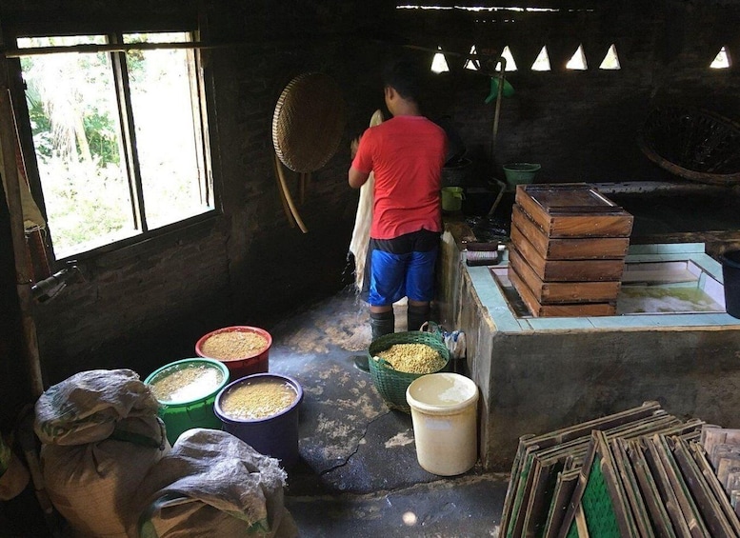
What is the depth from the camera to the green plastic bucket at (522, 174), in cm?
542.2
